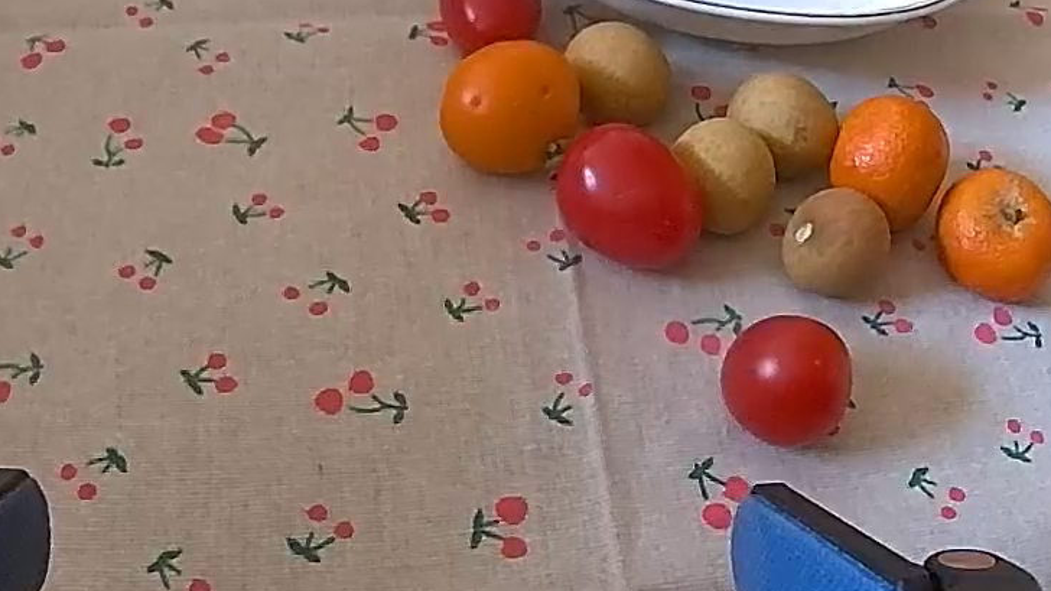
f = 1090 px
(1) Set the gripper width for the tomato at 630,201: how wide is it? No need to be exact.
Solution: around 36 millimetres
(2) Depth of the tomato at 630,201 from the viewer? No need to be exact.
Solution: around 239 millimetres
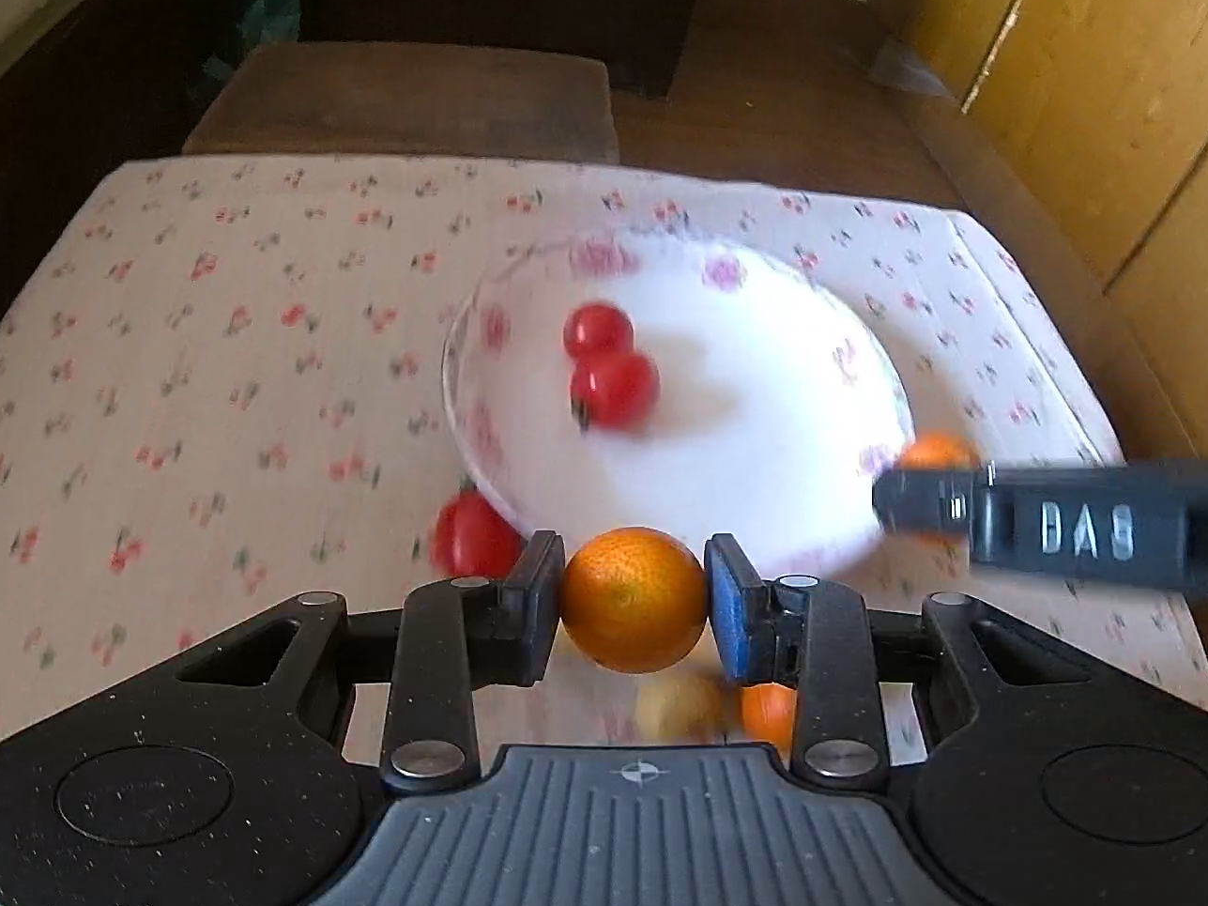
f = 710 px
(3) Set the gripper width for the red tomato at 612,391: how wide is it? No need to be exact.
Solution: around 34 millimetres
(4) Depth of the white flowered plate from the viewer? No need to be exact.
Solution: around 293 millimetres
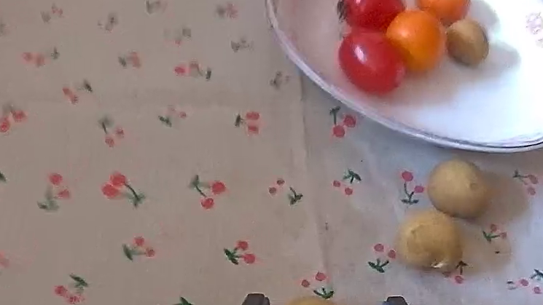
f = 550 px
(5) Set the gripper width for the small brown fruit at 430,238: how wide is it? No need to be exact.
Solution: around 27 millimetres
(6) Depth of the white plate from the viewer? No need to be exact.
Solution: around 297 millimetres
